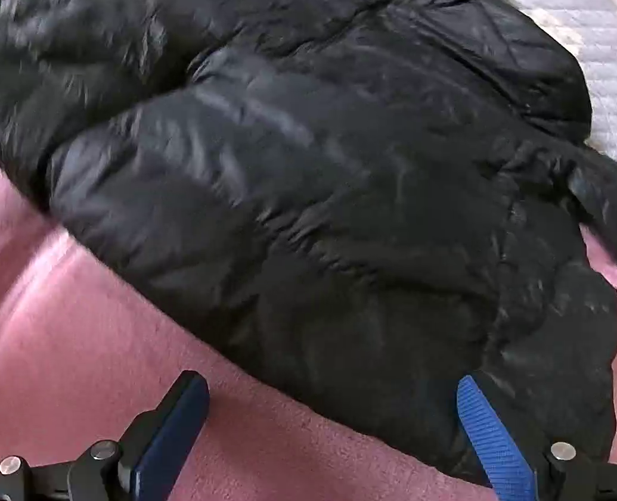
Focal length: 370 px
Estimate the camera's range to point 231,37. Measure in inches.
10 inches

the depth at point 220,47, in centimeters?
24 centimeters

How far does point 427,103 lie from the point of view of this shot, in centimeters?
26 centimeters

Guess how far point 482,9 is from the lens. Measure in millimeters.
319 millimeters

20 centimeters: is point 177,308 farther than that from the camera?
no

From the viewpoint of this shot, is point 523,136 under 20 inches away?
yes

